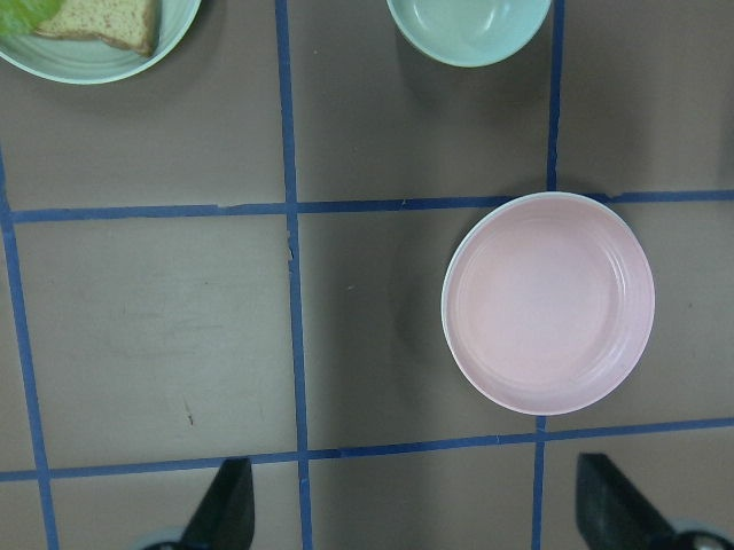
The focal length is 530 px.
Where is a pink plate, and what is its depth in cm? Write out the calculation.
Location: (548, 297)
Edge pixels: (500, 208), (597, 400)
Size in the image = sqrt((597 - 500)**2 + (400 - 208)**2) = 215 px
Physical size ~ 20.8 cm
Distance from the camera = focal length * physical size / size in the image = 530 * 20.8 / 215 = 51.3 cm
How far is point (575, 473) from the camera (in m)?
0.560
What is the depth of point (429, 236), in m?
0.496
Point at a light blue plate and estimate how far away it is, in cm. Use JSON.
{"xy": [462, 33], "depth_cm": 45.7}
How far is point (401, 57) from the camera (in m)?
0.464
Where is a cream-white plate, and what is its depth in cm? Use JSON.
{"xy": [72, 62], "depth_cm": 42.6}
